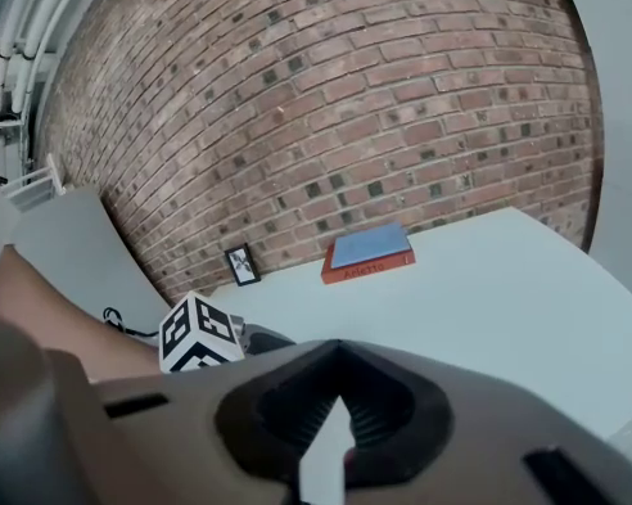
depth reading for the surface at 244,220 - 67.6 centimetres
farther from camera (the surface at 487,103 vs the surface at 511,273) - the surface at 487,103
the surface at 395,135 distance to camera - 45.1 centimetres
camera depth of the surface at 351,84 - 40.6 centimetres
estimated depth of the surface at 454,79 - 33.0 centimetres
